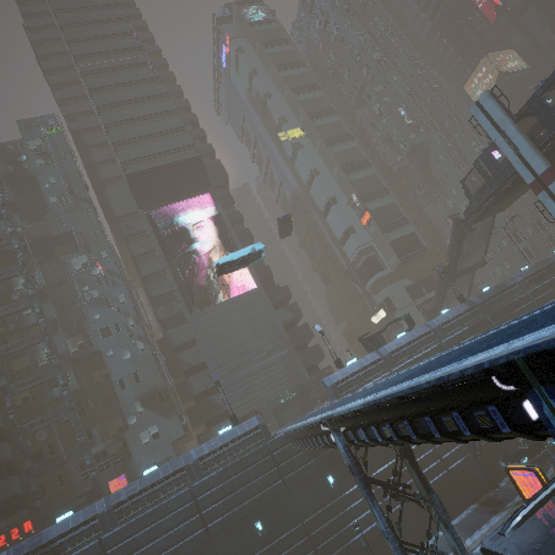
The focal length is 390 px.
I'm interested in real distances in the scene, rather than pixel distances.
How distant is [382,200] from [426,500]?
51.3 meters

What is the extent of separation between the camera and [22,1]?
64788 millimetres

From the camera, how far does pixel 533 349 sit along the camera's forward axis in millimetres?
5181

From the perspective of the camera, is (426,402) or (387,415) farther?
(387,415)

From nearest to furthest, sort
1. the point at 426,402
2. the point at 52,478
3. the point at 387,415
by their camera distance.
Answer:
the point at 426,402 → the point at 387,415 → the point at 52,478

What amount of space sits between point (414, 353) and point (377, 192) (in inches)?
1364

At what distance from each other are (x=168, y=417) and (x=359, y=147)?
5057 centimetres

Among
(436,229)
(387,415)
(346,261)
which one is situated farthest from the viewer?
(436,229)

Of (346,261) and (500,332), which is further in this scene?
(346,261)

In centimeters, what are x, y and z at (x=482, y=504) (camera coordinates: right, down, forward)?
(1598, 1758, 2907)

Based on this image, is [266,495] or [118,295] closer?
[266,495]

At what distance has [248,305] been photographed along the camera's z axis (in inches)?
1807

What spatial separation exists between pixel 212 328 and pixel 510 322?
36132 millimetres

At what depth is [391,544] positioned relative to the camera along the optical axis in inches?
650

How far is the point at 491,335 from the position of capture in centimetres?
1043

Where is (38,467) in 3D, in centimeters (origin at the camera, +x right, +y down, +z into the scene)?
(-2100, 1688, 3703)

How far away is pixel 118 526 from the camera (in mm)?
27292

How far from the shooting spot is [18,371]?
138ft

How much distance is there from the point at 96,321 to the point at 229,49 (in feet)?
199

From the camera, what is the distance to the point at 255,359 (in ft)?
143

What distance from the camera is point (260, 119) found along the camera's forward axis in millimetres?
77264

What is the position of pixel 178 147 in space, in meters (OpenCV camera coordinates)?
(-11.99, -16.13, 49.92)

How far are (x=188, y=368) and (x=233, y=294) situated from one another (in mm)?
23118
